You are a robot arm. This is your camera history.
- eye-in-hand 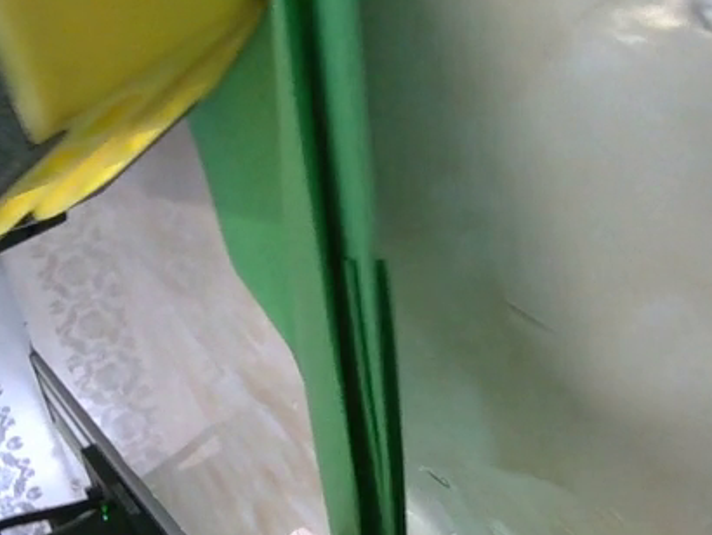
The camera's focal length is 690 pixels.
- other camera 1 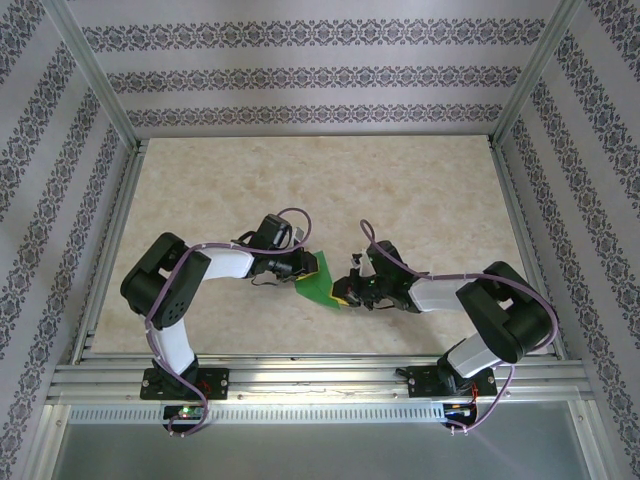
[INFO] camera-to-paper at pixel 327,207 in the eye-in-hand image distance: 9.3 centimetres
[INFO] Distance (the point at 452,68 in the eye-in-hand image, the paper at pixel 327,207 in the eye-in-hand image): 2.4 centimetres
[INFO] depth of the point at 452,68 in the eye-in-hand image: 8.6 centimetres
